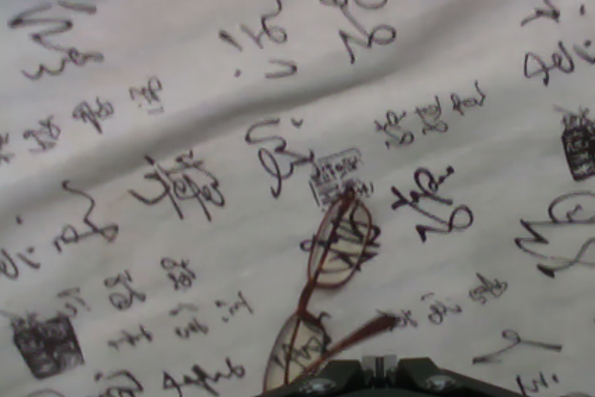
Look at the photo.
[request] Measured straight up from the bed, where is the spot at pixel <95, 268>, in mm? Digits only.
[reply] 0
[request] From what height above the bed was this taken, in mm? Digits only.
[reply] 334
